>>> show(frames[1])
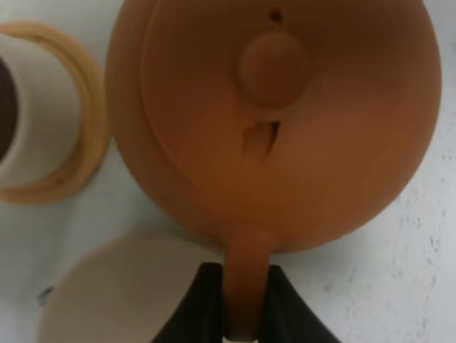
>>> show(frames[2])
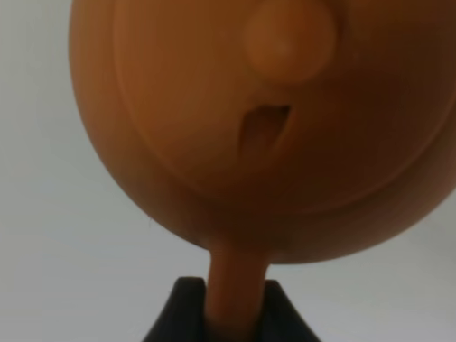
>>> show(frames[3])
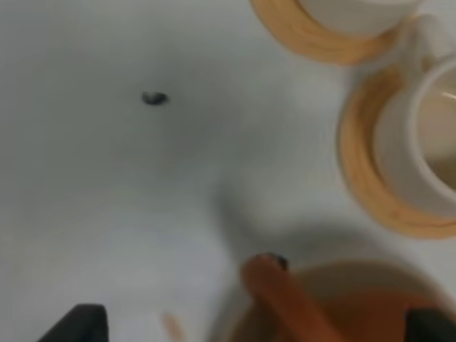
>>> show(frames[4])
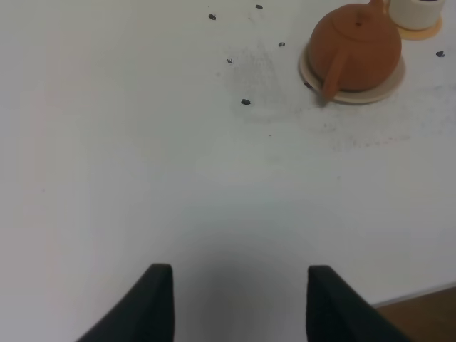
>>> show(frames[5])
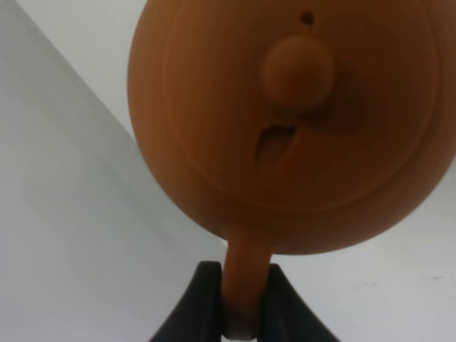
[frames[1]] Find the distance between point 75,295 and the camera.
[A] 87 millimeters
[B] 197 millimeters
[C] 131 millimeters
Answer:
B
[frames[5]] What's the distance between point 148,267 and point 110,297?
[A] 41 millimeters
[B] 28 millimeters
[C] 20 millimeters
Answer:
A
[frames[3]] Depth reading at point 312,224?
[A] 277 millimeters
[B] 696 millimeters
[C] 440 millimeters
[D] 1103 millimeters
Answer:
A
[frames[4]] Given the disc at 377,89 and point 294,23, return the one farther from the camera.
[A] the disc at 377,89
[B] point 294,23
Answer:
B
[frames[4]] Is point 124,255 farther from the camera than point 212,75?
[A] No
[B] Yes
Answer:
A
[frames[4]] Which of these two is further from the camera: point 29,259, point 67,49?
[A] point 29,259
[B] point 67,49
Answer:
B
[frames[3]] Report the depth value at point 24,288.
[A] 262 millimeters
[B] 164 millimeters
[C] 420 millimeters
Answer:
A
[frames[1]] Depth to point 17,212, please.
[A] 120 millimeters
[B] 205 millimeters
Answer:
B
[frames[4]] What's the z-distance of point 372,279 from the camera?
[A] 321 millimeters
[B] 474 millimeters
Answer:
A
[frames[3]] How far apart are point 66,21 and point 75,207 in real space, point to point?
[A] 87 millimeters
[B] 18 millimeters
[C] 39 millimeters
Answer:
A
